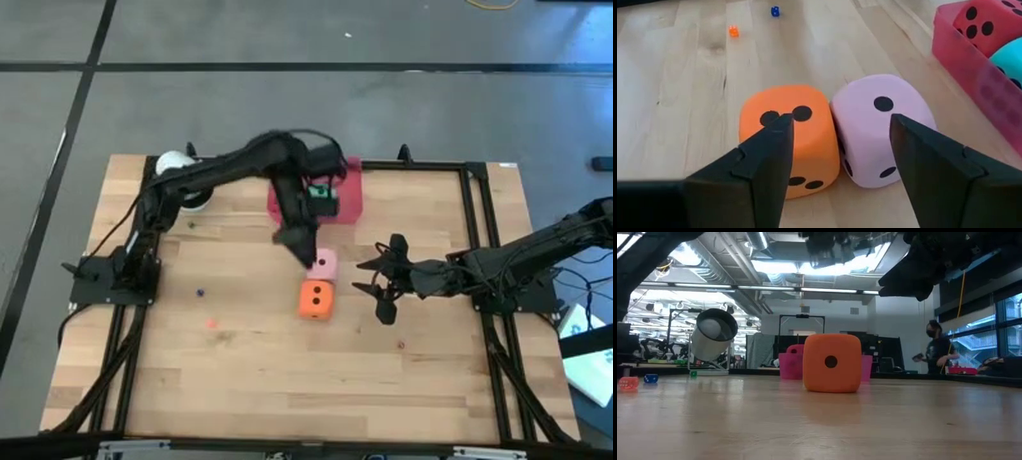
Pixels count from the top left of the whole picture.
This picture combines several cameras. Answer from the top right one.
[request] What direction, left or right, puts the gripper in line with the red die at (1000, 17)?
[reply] right
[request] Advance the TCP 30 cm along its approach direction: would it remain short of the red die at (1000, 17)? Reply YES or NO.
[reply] NO
